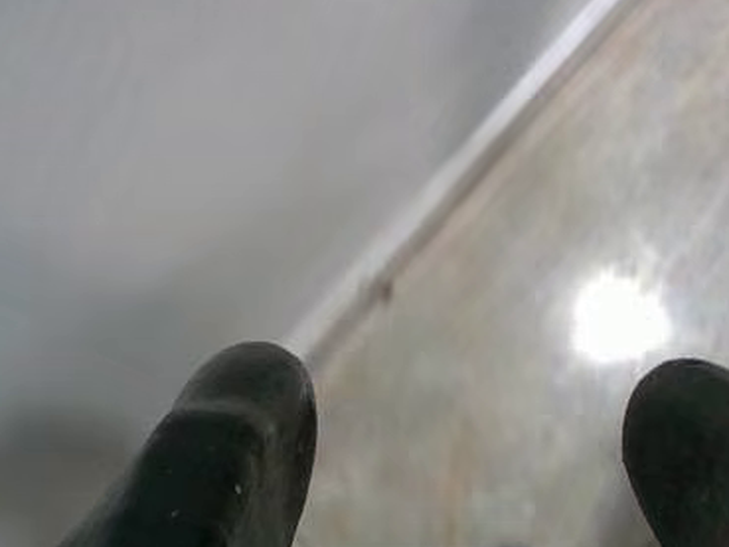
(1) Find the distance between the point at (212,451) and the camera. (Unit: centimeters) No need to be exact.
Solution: 7 cm
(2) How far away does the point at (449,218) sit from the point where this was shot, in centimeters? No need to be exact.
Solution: 68 cm
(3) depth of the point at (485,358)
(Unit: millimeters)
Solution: 664 mm
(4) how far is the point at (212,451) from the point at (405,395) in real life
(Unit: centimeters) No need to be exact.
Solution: 60 cm
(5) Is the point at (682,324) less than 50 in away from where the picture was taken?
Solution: yes
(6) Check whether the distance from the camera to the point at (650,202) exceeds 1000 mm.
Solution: no
